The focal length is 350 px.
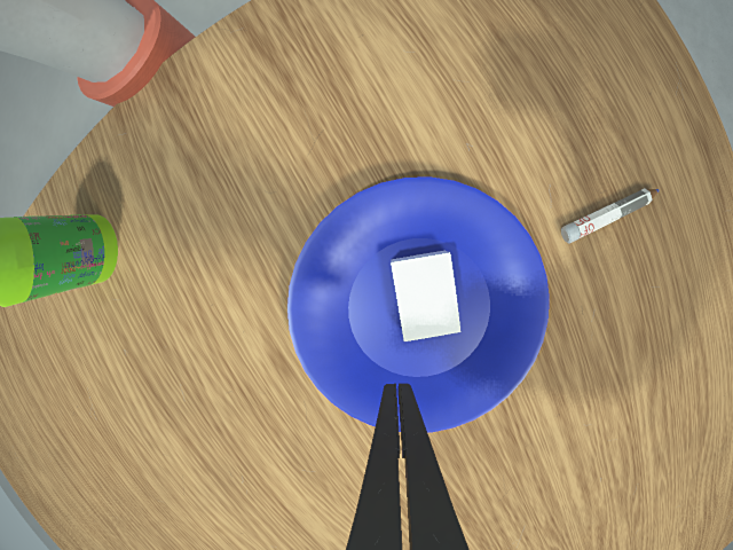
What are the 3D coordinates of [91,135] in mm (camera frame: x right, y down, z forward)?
(-221, -111, 207)

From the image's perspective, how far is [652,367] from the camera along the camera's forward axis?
0.203 metres

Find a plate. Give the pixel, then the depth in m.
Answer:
[364,307], 0.207 m

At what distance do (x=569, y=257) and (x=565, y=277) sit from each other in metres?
0.013

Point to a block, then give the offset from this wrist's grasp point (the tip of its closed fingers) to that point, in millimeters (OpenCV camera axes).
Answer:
(426,295), offset (19, -37, 40)

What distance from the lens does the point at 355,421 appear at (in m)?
0.222

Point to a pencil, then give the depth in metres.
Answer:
(607, 214), 0.182 metres

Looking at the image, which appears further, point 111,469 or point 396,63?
point 111,469

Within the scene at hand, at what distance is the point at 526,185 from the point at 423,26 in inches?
4.71

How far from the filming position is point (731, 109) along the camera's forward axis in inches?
9.89

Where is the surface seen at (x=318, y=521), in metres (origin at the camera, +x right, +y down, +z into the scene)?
(-0.039, 0.203, 0.240)

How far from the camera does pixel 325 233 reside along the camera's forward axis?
0.190m

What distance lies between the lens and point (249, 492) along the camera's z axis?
240mm

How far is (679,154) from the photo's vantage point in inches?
7.06

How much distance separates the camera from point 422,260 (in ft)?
0.603

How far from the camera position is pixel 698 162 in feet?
0.584

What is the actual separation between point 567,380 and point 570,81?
7.96 inches

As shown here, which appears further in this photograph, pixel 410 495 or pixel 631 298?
pixel 631 298

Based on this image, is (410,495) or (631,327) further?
(631,327)

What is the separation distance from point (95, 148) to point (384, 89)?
225mm

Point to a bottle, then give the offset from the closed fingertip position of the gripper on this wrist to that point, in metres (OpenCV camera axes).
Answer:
(28,258), offset (-0.204, -0.057, -0.012)
